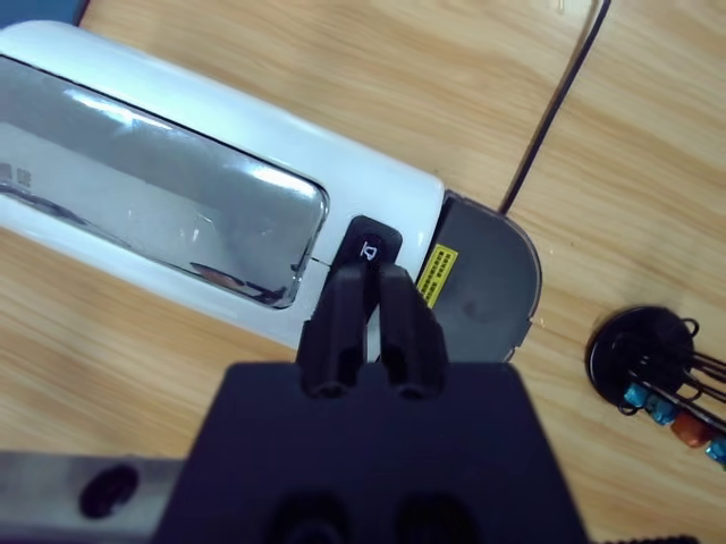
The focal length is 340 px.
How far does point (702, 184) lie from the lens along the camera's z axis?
32.3 centimetres

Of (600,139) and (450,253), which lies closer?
(450,253)

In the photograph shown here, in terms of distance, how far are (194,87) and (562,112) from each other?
32.2cm

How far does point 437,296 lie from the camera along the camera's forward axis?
17.8cm

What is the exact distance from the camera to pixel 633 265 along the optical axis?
0.34m

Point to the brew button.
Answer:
(370,246)

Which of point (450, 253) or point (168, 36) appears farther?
point (168, 36)

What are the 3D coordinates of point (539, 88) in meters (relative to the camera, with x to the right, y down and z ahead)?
(0.156, -0.186, 0.313)

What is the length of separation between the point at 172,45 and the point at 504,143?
327 mm

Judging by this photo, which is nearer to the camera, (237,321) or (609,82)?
(237,321)

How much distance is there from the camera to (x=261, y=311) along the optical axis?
0.13 metres

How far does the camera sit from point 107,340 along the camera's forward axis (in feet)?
1.19

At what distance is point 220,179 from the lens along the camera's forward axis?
12.0cm

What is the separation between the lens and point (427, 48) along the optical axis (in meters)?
0.31

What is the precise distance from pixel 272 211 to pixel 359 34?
27.9 cm

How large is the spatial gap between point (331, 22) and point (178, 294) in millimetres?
303

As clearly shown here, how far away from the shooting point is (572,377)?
1.174 feet

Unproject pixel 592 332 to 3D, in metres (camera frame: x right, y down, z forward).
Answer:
(0.229, 0.047, 0.350)
